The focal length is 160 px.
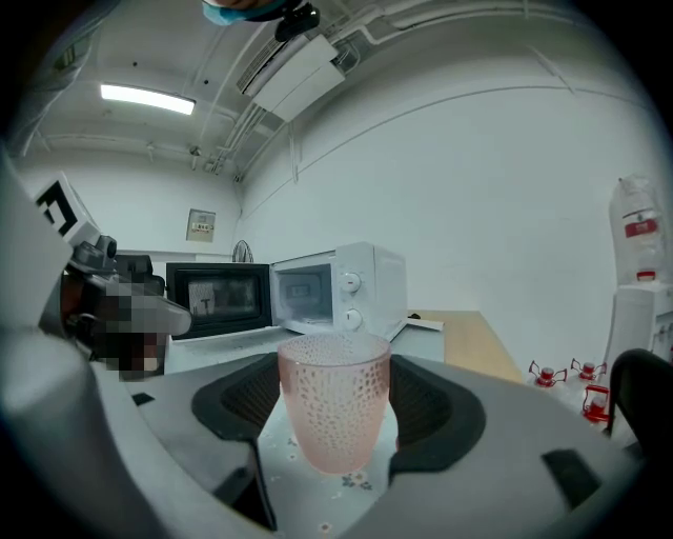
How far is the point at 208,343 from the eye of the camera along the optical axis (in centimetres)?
38.3

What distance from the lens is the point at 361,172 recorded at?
107.2 centimetres

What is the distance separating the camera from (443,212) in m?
0.738

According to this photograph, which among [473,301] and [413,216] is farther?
[413,216]

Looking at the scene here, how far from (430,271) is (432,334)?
19.01 inches

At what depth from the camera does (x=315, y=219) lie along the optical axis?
135.8 cm

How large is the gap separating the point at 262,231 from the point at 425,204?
1972 millimetres

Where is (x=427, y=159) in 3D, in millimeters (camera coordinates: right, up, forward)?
(562, 707, 770)

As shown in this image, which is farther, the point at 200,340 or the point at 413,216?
the point at 413,216

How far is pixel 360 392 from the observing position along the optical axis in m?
0.062

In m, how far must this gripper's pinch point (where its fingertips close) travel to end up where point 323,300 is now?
0.641

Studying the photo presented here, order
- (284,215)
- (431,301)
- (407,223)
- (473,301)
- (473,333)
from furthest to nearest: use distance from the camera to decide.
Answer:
(284,215), (407,223), (431,301), (473,301), (473,333)

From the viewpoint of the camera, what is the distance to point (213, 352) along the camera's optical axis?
1.091 ft

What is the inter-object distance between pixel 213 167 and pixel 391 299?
346.0 centimetres

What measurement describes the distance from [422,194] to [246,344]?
1099mm

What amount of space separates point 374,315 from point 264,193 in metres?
2.420

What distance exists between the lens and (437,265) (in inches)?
30.04

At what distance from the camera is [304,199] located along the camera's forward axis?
1.468 meters

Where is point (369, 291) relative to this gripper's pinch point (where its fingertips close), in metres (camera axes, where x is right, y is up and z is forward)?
(0.070, 0.022, 0.184)

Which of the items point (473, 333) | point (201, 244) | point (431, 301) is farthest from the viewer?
point (201, 244)

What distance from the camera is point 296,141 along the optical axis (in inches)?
64.46

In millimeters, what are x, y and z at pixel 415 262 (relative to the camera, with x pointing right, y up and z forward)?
(453, 67, 841)

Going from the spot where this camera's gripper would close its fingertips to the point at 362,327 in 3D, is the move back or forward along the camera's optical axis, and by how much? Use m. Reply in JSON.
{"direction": "forward", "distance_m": 0.185}

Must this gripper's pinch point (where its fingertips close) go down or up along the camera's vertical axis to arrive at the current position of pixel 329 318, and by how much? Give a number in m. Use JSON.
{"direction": "down", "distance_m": 0.098}

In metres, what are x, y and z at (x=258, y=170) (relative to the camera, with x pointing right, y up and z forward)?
(-1.310, 1.760, 2.232)

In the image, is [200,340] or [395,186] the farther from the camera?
[395,186]

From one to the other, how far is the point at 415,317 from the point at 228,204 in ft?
10.816
